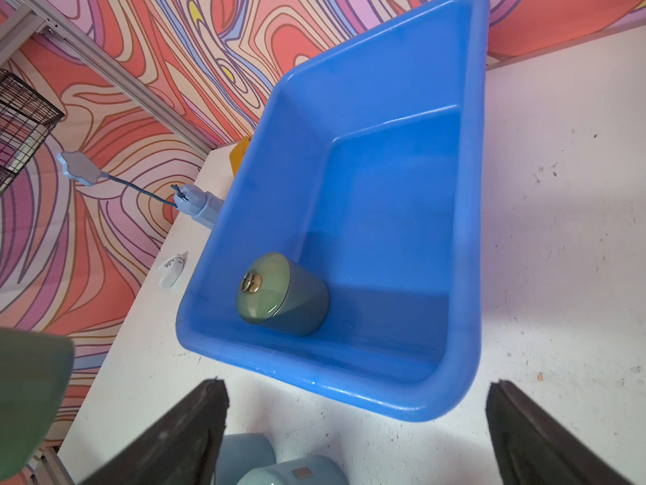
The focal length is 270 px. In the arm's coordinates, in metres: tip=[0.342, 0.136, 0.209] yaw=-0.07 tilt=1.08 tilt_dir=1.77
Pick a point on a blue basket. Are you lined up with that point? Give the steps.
Blue basket: at (354, 192)
Going straight down, the gripper lands at: (423, 407)
Gap right in the picture ≈ -0.113 m
Gap up in the picture ≈ 0.281 m
Picture right, in the arm's axes = (cos(yaw), sin(yaw)) = (cos(-0.07), sin(-0.07)) = (0.998, -0.070)
Picture up, in the arm's axes = (-sin(yaw), cos(yaw)) = (0.070, 0.998)
Move = gap right × picture right + gap up × picture up = -0.113 × (0.998, -0.070) + 0.281 × (0.070, 0.998) = (-0.093, 0.288) m
New position = tip + move = (0.342, 0.136) + (-0.093, 0.288) = (0.249, 0.424) m
Length of the move = √((-0.093)² + 0.288²) = 0.303 m
Lined up (within 0.02 m)? 0.303 ≥ 0.02, so no
